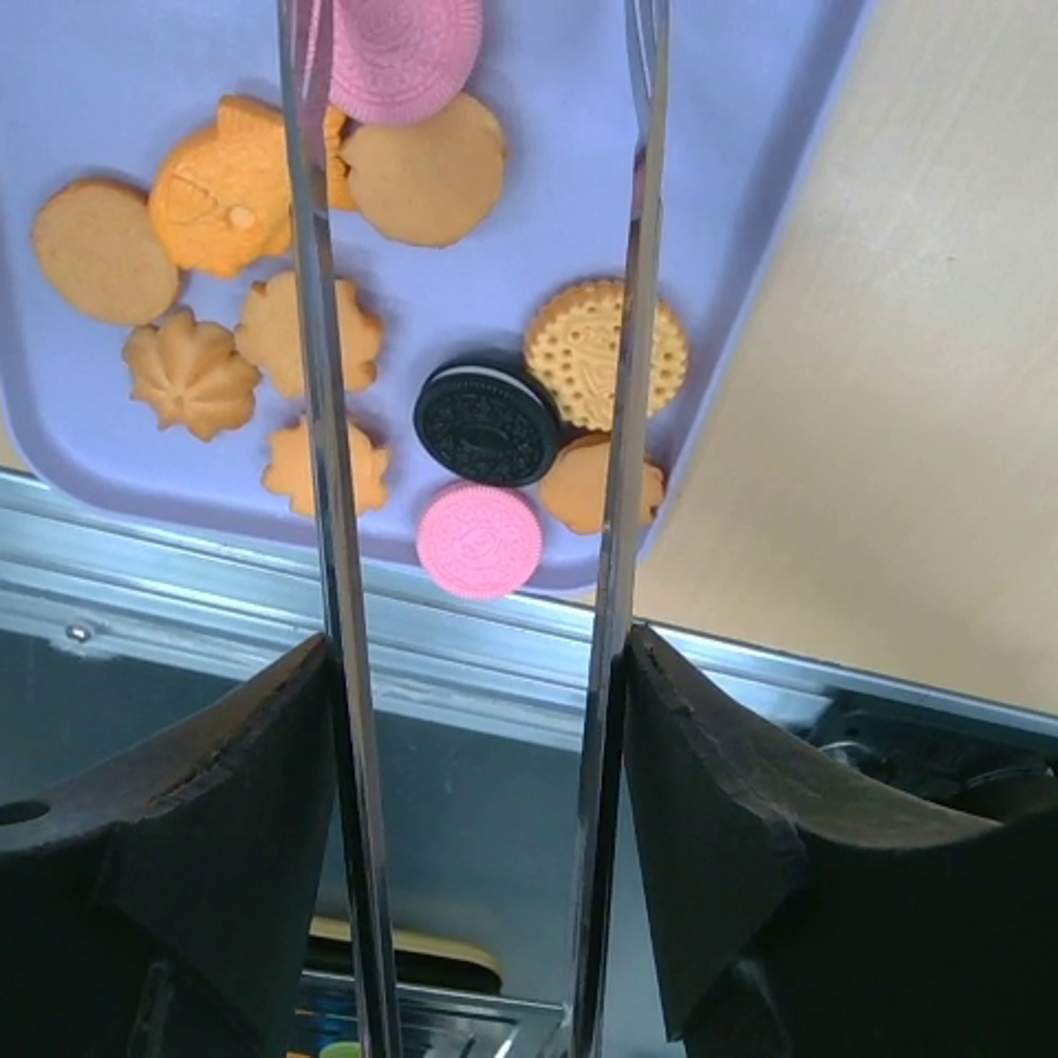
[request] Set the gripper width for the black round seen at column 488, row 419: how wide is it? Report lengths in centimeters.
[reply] Around 4.6cm across.
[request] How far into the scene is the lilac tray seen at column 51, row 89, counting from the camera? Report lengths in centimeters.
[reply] 22.6cm or so.
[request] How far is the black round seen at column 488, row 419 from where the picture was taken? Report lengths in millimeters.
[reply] Around 264mm.
